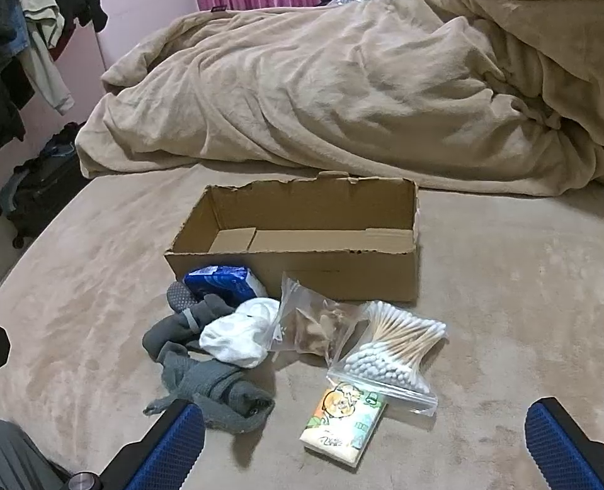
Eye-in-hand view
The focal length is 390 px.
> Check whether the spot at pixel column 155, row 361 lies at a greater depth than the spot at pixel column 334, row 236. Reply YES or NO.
NO
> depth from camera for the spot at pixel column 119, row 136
0.724 meters
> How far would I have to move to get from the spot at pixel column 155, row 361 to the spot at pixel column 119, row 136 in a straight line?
0.546 meters
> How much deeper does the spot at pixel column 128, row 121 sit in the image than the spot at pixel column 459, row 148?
0.222 meters
